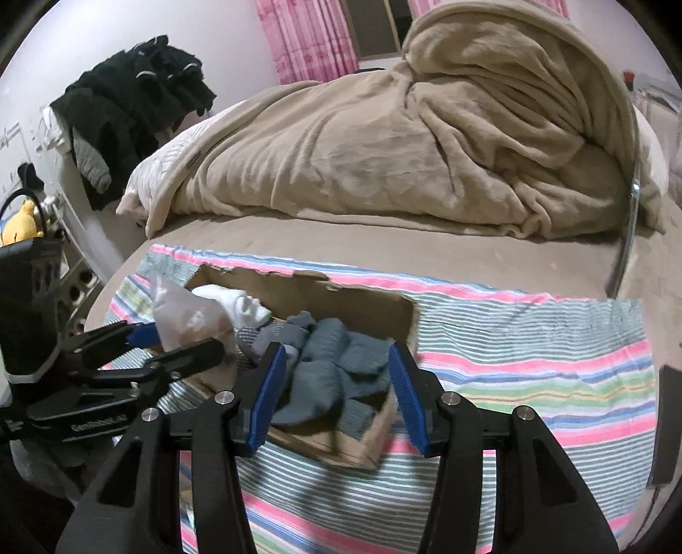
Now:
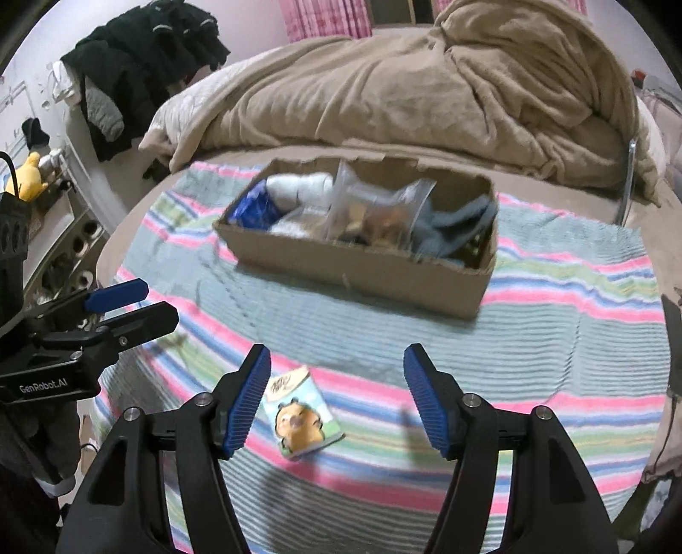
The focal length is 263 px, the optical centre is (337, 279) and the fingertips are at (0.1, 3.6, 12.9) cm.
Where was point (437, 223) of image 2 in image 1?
[345, 364]
